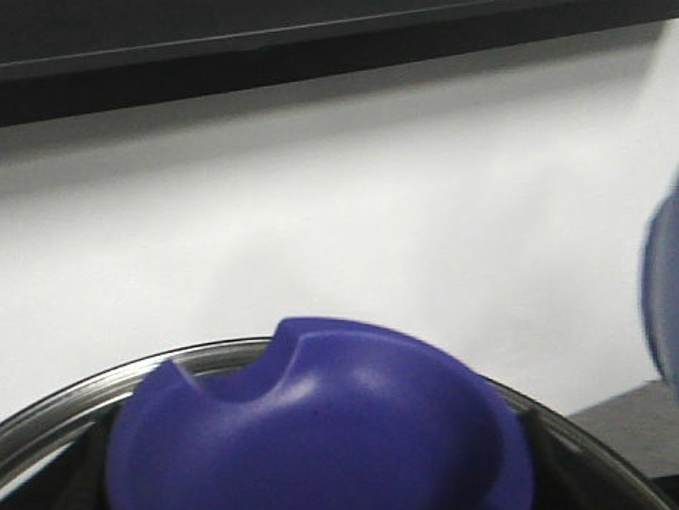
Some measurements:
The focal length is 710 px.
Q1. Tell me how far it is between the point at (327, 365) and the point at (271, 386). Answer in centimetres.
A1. Approximately 1.1 centimetres.

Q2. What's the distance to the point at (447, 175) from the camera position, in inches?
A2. Approximately 17.2 inches.

